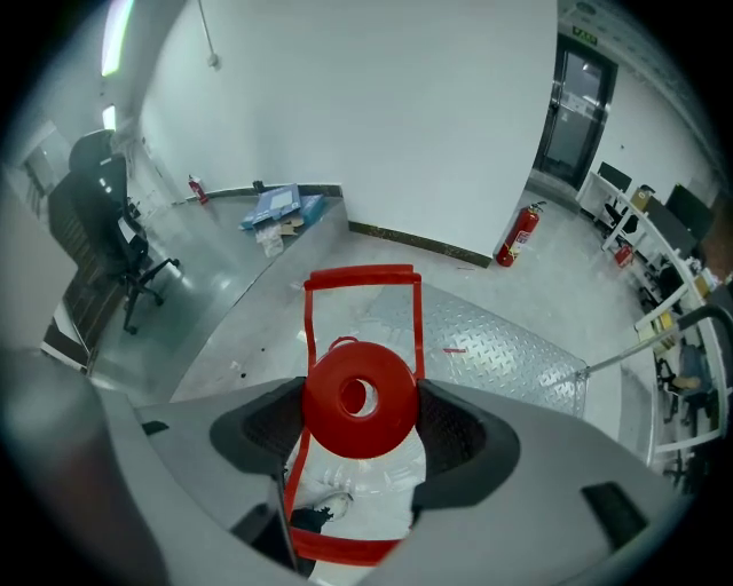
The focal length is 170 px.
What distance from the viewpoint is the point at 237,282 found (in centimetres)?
72.1

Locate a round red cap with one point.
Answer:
[360,402]

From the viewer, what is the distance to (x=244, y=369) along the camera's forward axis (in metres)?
0.750

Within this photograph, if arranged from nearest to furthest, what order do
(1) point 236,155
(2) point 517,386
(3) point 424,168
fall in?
(2) point 517,386 → (3) point 424,168 → (1) point 236,155

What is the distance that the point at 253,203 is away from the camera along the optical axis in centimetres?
126.6

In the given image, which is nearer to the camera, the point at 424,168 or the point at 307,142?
the point at 424,168

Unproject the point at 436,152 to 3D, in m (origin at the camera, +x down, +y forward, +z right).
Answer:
(-0.663, 0.638, 0.328)

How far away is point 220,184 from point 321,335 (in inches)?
85.16

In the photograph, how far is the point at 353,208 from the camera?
1120mm

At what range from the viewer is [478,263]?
999 mm

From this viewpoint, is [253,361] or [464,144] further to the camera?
[253,361]

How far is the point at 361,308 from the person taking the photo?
905mm

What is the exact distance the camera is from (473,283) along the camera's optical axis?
93.9 centimetres

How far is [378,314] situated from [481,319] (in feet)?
1.366

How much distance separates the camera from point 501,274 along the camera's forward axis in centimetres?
96.1

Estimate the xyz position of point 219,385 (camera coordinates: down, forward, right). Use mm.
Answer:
(437, 631, -712)

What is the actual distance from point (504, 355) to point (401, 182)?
94.9 centimetres

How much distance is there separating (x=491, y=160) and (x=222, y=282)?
4.606 ft
